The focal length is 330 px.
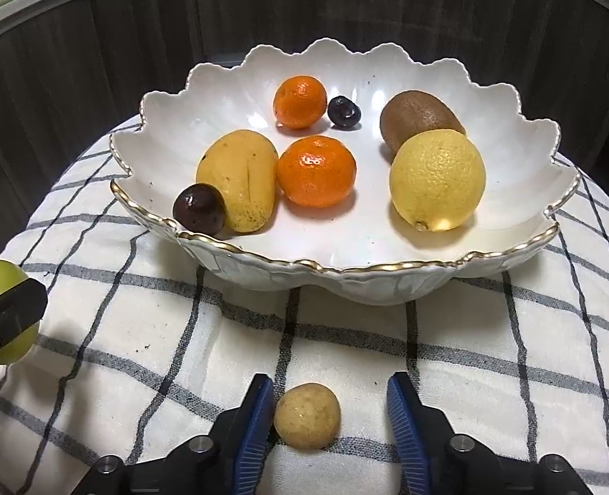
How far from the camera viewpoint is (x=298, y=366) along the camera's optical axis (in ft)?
0.462

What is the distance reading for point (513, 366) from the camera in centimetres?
13.2

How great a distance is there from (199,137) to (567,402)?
11.81 inches

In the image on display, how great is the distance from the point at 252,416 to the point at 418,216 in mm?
124

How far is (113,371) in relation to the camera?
0.139 metres

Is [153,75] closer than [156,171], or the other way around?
[156,171]

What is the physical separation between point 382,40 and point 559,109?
430 millimetres

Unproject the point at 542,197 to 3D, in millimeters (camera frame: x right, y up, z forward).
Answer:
(126, 32, 141)

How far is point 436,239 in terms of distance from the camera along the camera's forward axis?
17.6 centimetres

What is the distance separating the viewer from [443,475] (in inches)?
2.29

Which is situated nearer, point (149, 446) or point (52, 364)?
point (149, 446)

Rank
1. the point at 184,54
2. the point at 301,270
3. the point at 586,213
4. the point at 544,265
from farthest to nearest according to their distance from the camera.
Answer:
the point at 184,54 > the point at 586,213 > the point at 544,265 > the point at 301,270

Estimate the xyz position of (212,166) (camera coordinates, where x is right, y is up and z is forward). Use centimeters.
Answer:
(-5.2, 4.7, 17.8)

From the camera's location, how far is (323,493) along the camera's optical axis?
0.101m

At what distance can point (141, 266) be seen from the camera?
0.606 ft

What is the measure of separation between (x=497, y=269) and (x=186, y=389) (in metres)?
0.149

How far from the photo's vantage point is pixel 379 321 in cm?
15.5

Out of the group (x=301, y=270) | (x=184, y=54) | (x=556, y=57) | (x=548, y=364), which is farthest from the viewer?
(x=184, y=54)

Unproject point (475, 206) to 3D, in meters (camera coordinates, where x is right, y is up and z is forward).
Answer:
(0.090, 0.025, 0.158)

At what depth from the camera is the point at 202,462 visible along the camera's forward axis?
0.066m

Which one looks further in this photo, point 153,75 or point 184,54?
point 153,75

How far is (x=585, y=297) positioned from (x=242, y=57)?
826mm

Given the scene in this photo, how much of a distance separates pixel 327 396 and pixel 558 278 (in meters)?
0.172
